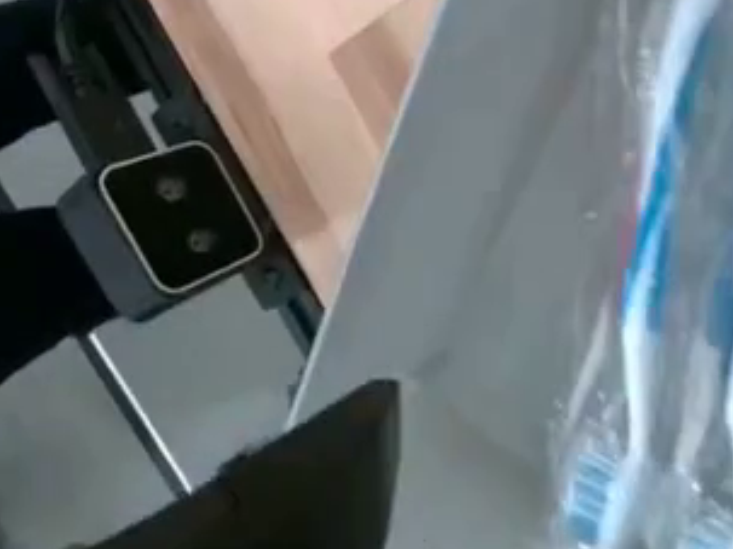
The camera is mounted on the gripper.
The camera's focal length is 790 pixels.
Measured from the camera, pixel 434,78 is 144 mm away.
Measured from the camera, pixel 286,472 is 78 mm away.
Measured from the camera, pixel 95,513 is 1856 mm away.
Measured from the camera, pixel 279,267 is 285 mm away.
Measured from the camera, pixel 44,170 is 1579 mm away.
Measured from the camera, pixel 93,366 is 1643 mm away.
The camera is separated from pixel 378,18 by 230 mm.
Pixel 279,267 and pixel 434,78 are 151 mm apart.
